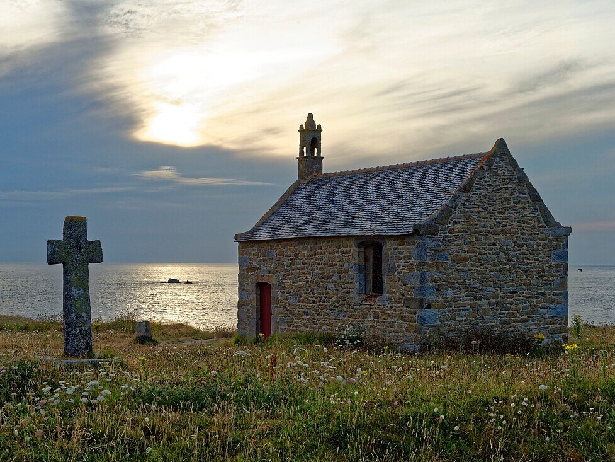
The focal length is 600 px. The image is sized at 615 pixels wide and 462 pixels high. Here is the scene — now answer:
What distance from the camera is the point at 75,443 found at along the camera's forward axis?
243 inches

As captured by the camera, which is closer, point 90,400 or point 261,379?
point 90,400

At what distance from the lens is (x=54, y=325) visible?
83.7 feet

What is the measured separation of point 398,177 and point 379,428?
47.8 feet

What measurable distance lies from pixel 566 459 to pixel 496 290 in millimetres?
11138

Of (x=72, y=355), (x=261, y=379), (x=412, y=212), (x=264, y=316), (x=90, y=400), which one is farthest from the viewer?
(x=264, y=316)

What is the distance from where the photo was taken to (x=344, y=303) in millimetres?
18170

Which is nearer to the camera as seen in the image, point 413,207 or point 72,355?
point 72,355

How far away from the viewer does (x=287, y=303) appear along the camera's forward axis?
65.4ft

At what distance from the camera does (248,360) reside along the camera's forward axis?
10.8m

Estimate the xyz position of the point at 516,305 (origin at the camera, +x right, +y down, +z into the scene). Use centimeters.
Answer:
(626, 223, 1798)

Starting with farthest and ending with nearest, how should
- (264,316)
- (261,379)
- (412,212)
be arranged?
(264,316), (412,212), (261,379)

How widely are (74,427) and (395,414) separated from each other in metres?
3.72

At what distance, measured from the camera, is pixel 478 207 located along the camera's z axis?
1757 centimetres

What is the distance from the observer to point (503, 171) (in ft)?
59.8

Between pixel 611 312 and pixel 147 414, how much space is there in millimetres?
55916

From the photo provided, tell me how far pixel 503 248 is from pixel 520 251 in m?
0.69

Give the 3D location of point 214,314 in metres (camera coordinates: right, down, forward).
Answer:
(-8.75, 7.81, 56.09)

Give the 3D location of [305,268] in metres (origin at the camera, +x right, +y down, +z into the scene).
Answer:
(-0.06, 1.23, 19.47)

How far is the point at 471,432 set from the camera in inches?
281

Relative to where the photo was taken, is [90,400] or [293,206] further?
[293,206]

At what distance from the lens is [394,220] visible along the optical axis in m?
17.6

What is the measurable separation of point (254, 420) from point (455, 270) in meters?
11.0
